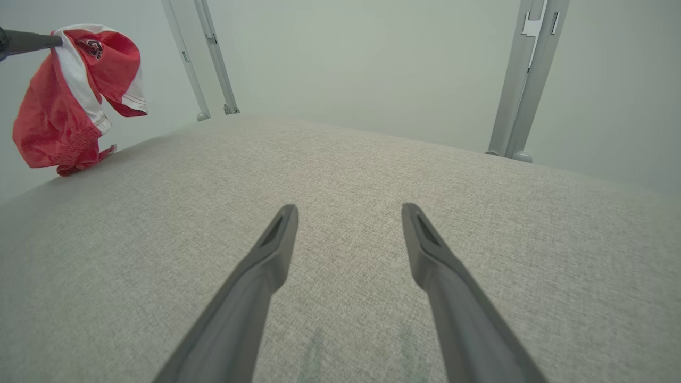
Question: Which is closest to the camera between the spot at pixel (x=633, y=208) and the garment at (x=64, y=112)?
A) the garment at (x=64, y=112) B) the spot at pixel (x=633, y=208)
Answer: B)

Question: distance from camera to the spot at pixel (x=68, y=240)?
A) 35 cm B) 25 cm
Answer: B)

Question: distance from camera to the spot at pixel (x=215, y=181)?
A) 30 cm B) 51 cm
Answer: A)

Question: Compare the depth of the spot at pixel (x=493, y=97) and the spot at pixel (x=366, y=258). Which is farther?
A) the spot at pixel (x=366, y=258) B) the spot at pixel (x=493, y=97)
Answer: B)

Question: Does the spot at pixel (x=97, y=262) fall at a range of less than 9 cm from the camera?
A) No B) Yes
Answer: A)

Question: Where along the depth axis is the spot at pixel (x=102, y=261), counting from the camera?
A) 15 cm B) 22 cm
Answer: B)

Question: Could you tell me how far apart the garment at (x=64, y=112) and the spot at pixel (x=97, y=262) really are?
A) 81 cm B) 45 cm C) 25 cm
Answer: C)

